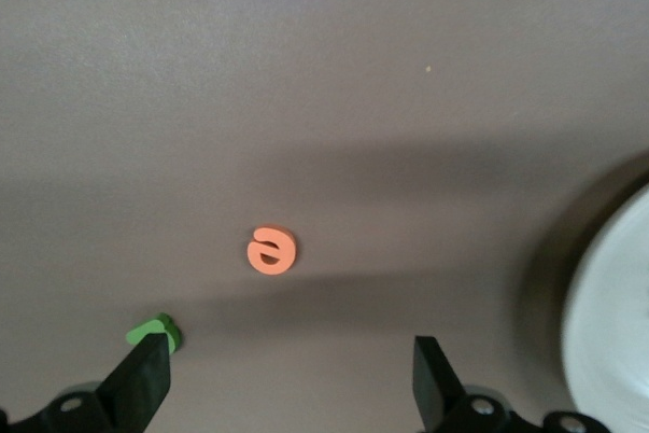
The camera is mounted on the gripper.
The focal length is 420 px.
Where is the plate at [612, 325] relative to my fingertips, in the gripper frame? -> right: 17.2 centimeters; down: 2.1 centimeters; forward: 6.1 centimeters
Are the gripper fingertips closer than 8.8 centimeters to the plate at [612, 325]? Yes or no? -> no
